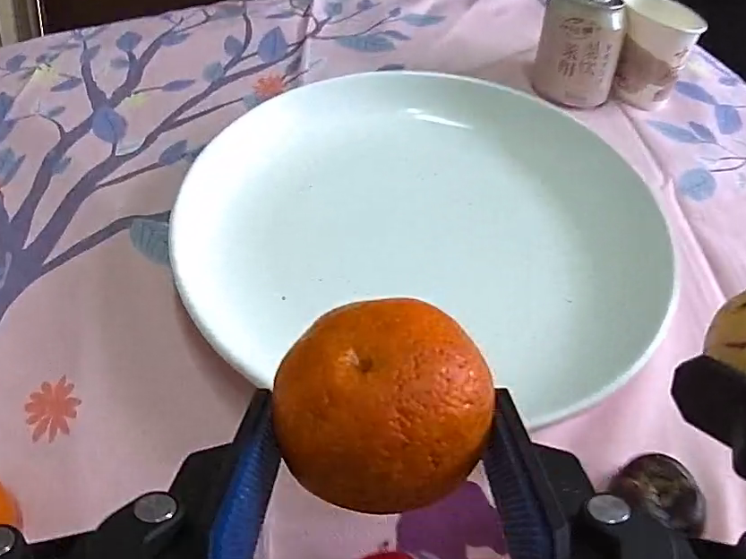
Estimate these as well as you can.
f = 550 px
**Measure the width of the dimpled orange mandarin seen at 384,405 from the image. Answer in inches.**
1.8 inches.

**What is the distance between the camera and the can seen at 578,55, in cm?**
37.0 centimeters.

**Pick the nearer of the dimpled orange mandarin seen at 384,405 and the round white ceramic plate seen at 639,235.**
The dimpled orange mandarin.

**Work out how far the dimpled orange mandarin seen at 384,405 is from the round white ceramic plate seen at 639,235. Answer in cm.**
22.9 centimeters.

